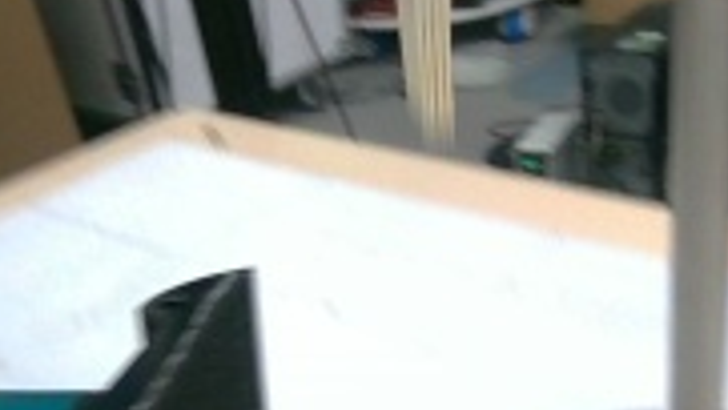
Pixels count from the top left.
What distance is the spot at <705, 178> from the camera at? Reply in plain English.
0.23 m or so.
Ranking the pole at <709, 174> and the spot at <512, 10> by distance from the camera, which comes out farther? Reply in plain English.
The spot at <512, 10> is the more distant one.
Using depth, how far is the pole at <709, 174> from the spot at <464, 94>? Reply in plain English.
My estimate is 2.53 m.
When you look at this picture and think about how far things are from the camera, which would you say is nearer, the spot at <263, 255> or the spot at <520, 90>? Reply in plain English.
The spot at <263, 255> is the nearer one.
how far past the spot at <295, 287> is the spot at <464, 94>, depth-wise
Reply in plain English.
Looks like 2.21 m.
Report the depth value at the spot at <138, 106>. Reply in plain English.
Depth: 2.45 m.
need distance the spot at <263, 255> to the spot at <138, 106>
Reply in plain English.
I'd say 1.98 m.
